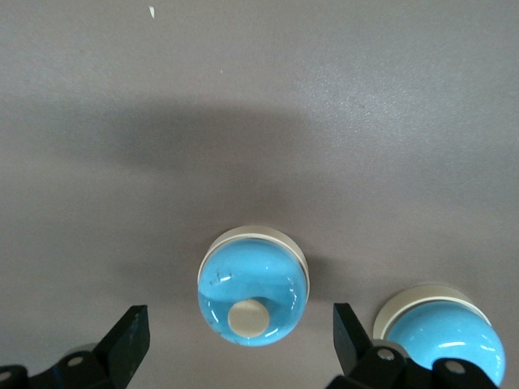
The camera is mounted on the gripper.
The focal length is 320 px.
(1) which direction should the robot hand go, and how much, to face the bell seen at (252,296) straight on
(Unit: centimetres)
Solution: right: 0.6 centimetres, up: 1.3 centimetres
